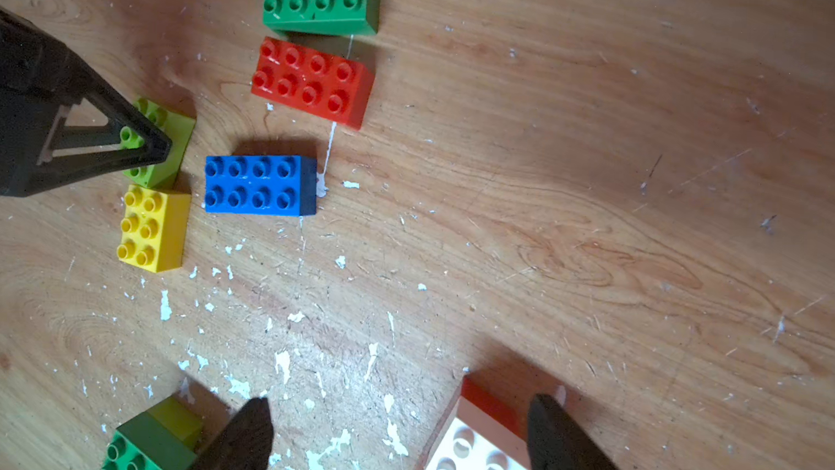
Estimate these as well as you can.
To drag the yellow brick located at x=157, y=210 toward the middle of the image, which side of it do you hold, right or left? right
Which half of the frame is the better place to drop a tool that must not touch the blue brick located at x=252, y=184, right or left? right
